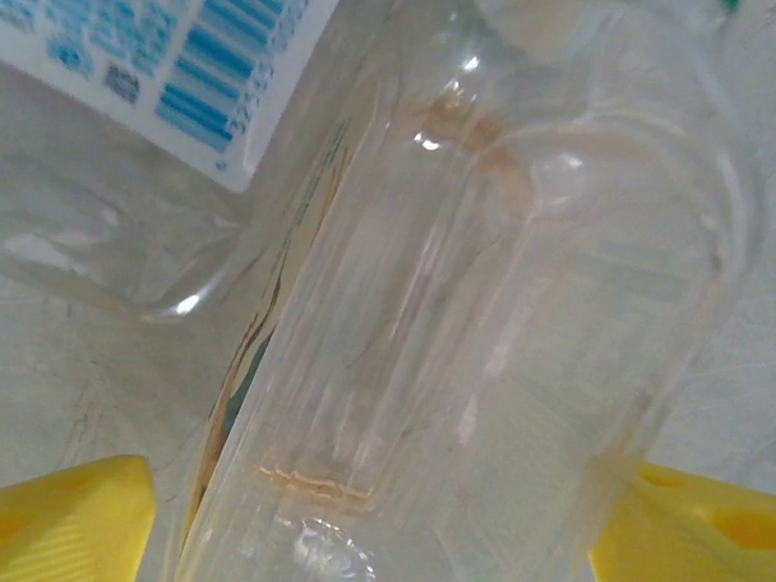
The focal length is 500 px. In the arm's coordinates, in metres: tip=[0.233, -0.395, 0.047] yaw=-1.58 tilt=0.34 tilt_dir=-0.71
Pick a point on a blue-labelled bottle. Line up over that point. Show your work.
Blue-labelled bottle: at (176, 63)
Going straight down, the gripper lands at: (338, 419)
Error right in the image ≈ -0.025 m
Error up in the image ≈ 0.066 m
Image right, in the arm's axes = (cos(yaw), sin(yaw)) = (cos(-1.58), sin(-1.58)) = (-0.009, -1.000)
Image up, in the arm's axes = (-sin(yaw), cos(yaw)) = (1.000, -0.009)
Move = error right · image right + error up · image up = -0.025 · (-0.009, -1.000) + 0.066 · (1.000, -0.009) = (0.066, 0.024) m
Target = tip + move = (0.233, -0.395) + (0.066, 0.024) = (0.299, -0.371) m
Length of the move = √(0.066² + 0.024²) = 0.070 m
Lined up already (within 0.02 m)? 0.070 ≥ 0.02, so no
